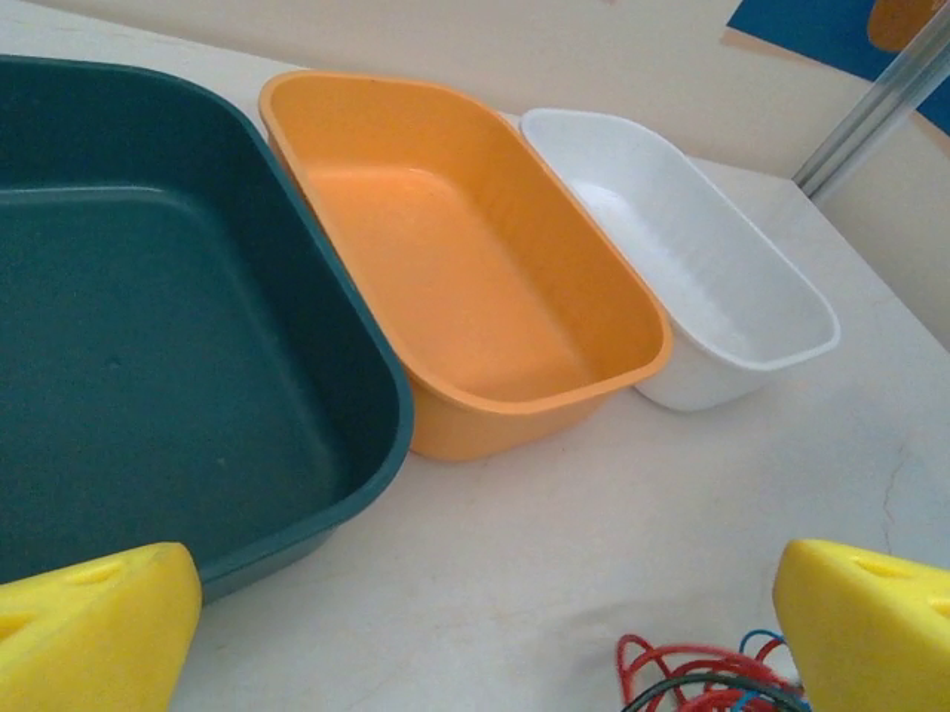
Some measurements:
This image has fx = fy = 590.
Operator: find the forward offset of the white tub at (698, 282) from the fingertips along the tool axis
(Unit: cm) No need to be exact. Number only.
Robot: 37
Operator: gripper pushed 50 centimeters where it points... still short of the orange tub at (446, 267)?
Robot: Nope
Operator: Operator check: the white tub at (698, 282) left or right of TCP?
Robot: right
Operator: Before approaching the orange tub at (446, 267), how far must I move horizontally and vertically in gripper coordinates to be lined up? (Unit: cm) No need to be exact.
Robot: 2 to the left, 4 down
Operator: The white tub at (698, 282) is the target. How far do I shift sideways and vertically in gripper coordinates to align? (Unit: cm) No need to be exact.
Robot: 17 to the right, 8 down
